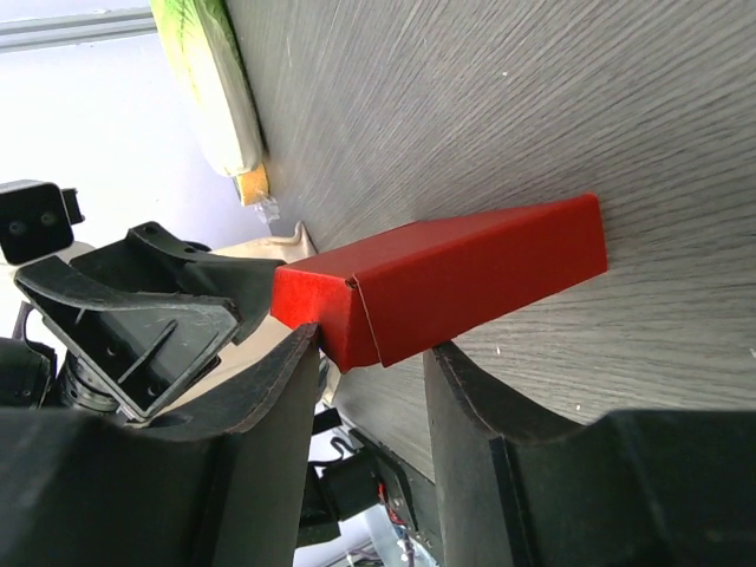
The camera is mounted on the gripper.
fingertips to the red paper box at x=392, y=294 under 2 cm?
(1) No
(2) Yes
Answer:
1
